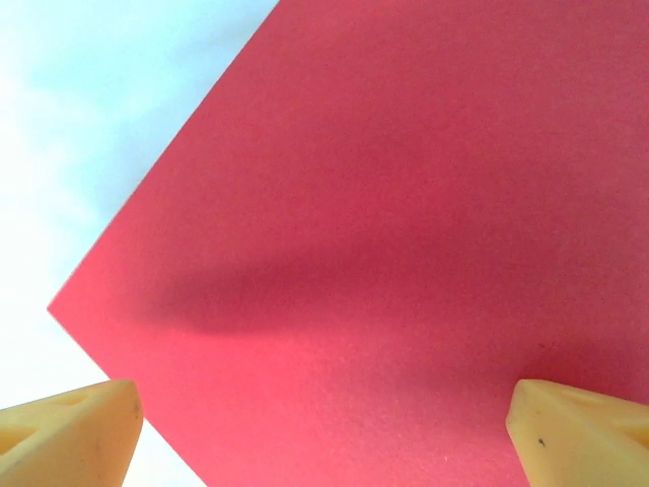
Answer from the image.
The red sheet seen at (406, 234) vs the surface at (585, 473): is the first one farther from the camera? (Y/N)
Y
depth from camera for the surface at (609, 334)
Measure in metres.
Roughly 0.085 metres from the viewpoint.
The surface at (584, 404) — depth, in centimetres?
Depth: 7.5 centimetres.
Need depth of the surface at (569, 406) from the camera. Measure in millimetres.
About 74 millimetres.
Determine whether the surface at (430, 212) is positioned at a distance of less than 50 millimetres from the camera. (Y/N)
N
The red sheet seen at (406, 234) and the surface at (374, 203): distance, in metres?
Roughly 0.010 metres.
